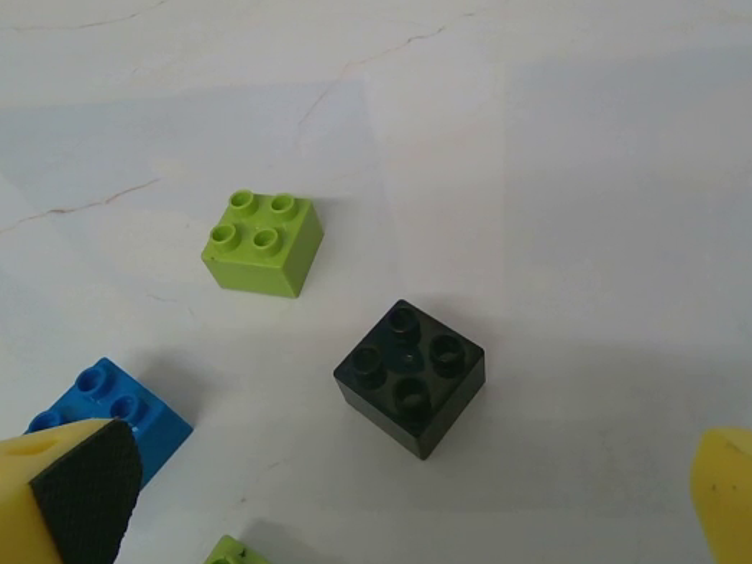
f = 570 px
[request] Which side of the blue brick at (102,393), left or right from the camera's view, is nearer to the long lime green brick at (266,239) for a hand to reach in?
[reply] Right.
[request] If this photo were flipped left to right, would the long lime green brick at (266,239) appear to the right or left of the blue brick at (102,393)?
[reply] Left.
